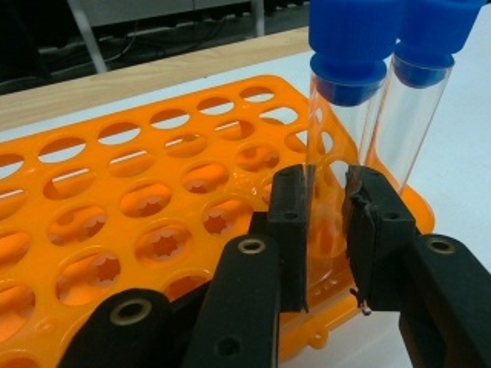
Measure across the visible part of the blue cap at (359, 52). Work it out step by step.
Real size ≈ 1.3 cm
Edge pixels: (316, 52), (390, 52)
Size in the image = 390 − 316 = 74 px
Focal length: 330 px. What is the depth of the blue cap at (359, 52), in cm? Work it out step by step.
Depth = focal length × real size ÷ size in the image = 330 × 1.3 ÷ 74 = 5.8 cm
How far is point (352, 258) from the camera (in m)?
0.087
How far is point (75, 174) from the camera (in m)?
0.129
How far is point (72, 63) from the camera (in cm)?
161.1
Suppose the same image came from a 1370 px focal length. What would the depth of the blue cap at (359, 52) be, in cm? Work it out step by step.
Depth = focal length × real size ÷ size in the image = 1370 × 1.3 ÷ 74 = 24.1 cm
